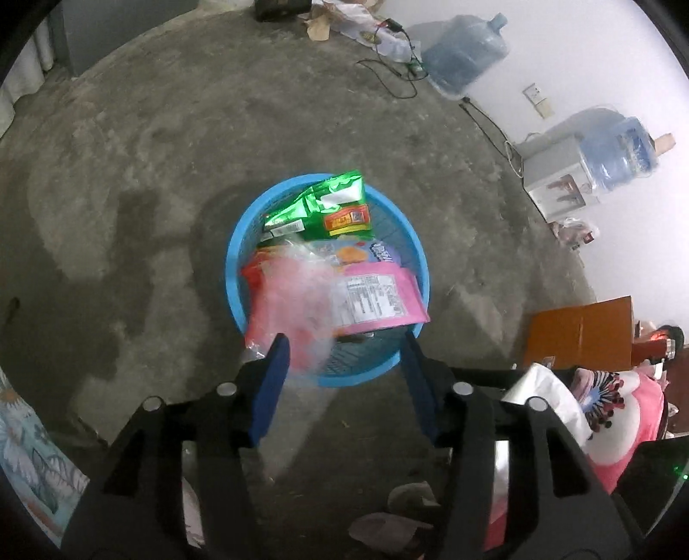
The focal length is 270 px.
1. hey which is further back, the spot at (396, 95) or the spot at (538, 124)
spot at (538, 124)
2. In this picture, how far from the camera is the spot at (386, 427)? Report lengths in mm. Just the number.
524
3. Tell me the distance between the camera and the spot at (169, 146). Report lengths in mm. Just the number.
431
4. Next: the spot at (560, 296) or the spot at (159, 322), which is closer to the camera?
spot at (159, 322)
